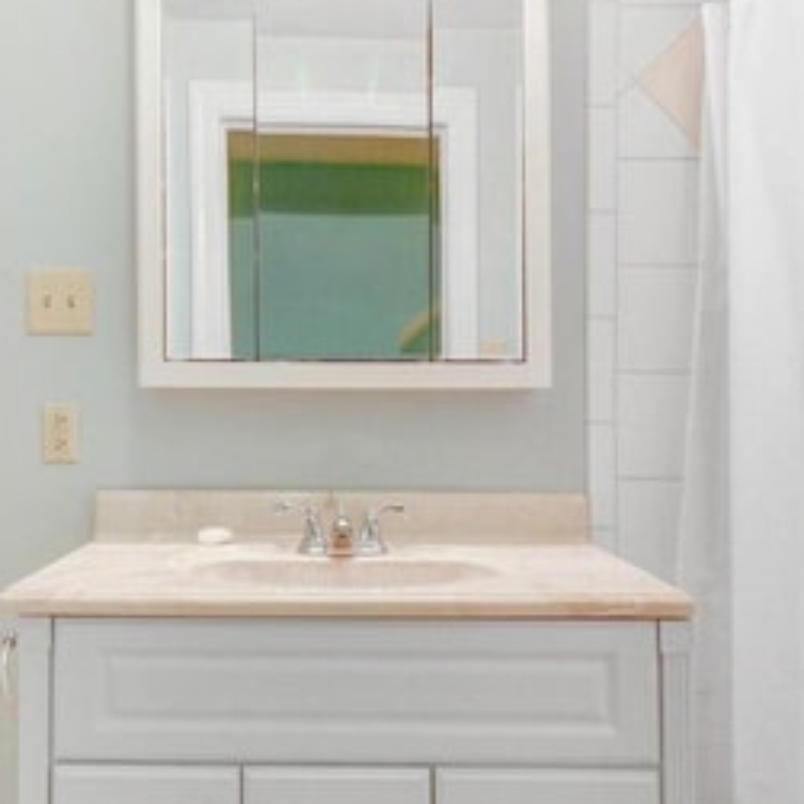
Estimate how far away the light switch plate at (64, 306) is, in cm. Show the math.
Endpoints: (26, 302), (94, 302)
Physical size: about 12.8 cm
Apparent size = 94 - 26 = 68 px
Focal length: about 1080 px
Depth = focal length * physical size / apparent size = 1080 * 12.8 / 68 = 203.3 cm
